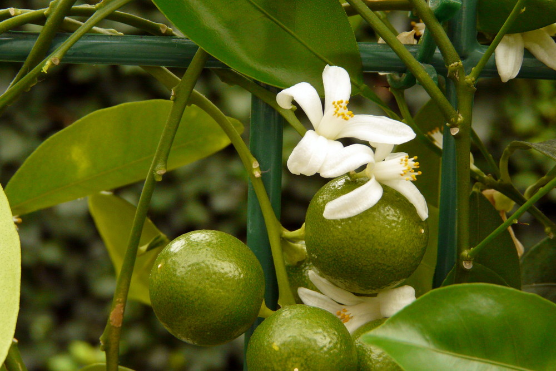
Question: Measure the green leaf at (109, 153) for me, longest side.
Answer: 3.2 in.

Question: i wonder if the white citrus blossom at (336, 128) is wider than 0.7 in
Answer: Yes.

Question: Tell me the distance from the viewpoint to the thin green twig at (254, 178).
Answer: 9.8 in.

